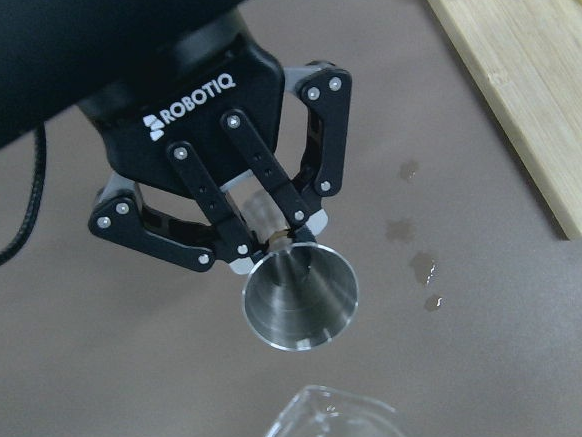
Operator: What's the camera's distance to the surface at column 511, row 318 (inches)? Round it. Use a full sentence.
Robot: In this image, the depth of the surface at column 511, row 318 is roughly 14 in.
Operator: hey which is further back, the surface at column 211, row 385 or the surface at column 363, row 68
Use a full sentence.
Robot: Comparing how far the surface at column 211, row 385 and the surface at column 363, row 68 are from the camera, the farther is the surface at column 363, row 68.
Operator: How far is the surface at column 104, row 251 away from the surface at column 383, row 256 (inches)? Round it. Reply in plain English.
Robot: Straight-line distance, the surface at column 104, row 251 to the surface at column 383, row 256: 9 in.
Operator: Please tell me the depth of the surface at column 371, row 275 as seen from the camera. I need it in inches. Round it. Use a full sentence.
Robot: The camera's distance to the surface at column 371, row 275 comes out to 14 in.
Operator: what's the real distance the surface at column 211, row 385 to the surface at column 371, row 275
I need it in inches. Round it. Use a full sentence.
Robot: The distance from the surface at column 211, row 385 to the surface at column 371, row 275 is 6 in.
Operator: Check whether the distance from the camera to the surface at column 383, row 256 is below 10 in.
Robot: no
